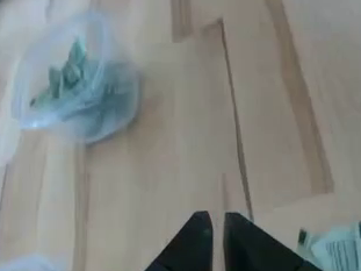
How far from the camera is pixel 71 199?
0.280 m

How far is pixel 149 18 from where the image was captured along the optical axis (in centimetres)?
33.7

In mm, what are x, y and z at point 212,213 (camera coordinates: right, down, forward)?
(18, 44, 211)

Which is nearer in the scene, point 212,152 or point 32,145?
point 212,152

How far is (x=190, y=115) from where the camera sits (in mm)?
255

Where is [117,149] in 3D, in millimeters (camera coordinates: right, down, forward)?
(-46, 11, 279)

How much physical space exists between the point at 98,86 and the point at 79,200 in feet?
0.284

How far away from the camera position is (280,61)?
236 millimetres

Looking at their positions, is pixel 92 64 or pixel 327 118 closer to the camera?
pixel 327 118

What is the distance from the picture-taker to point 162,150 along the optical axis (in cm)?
25.4

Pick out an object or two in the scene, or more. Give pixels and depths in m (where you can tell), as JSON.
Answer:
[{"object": "table", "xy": [217, 241]}, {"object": "packet", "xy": [340, 258], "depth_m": 0.163}]

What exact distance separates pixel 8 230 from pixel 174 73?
0.610ft

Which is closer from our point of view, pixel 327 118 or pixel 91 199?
pixel 327 118

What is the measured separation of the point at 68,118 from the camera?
264 millimetres

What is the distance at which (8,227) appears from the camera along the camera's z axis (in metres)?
0.306

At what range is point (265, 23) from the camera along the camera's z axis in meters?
0.258

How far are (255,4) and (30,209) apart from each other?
23.4cm

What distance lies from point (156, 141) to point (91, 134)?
5.9 centimetres
